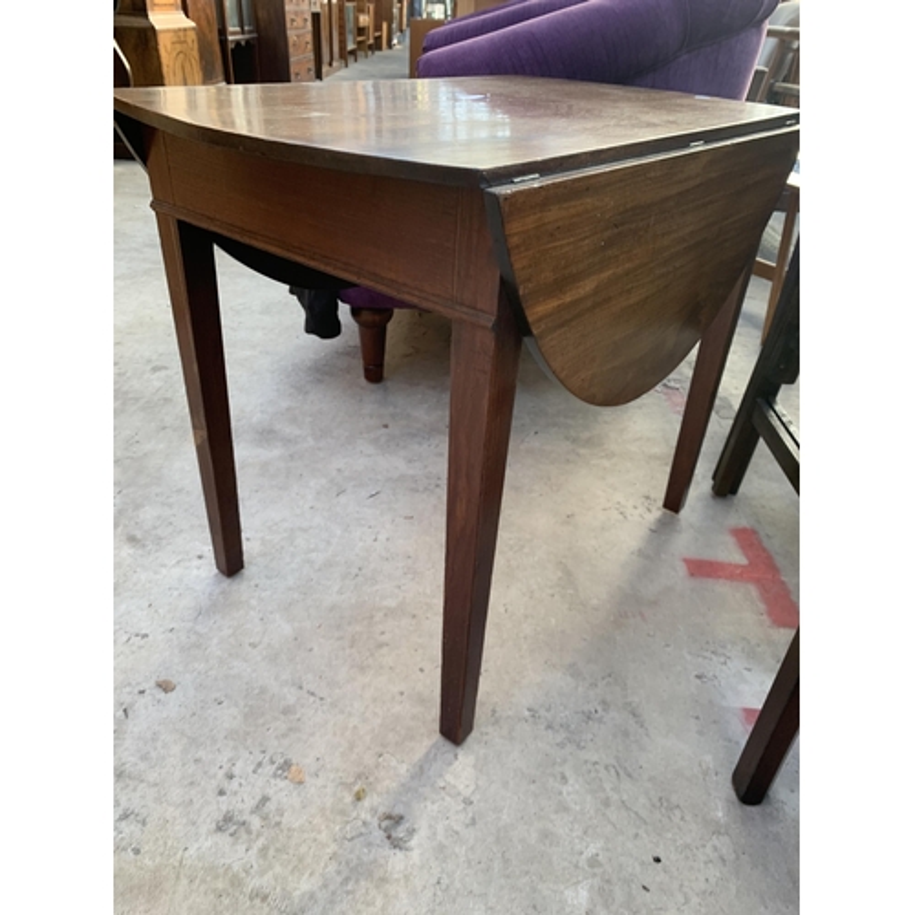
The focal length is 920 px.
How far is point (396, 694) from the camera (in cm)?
148.5
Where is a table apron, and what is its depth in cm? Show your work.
Location: (337, 222)
Edges: (147, 160), (498, 269)
Size in pixels = sqrt((498 - 147)^2 + (269 - 160)^2) = 368 px
Actual size ≈ 43.0 cm
Depth = focal length * actual size / size in pixels = 920 * 43.0 / 368 = 107.5 cm
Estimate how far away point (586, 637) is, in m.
1.62
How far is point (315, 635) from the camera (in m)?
1.59
